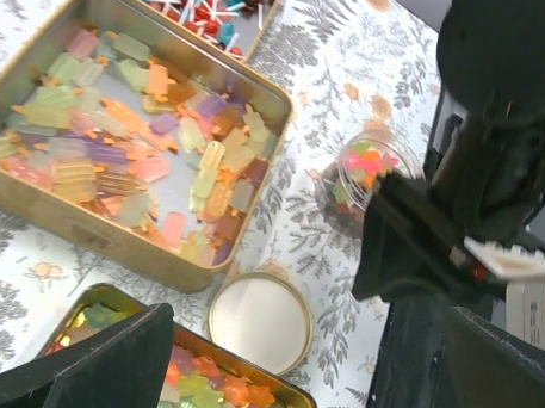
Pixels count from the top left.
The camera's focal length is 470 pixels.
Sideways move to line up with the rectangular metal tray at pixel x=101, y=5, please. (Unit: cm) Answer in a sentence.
Centering the tool tip on the rectangular metal tray at pixel x=101, y=5 calls for a sideways translation of 16.7cm left.
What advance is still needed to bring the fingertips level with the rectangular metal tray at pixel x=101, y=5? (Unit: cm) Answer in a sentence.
The remaining forward travel before the fingers are even with the rectangular metal tray at pixel x=101, y=5 is 30.7cm.
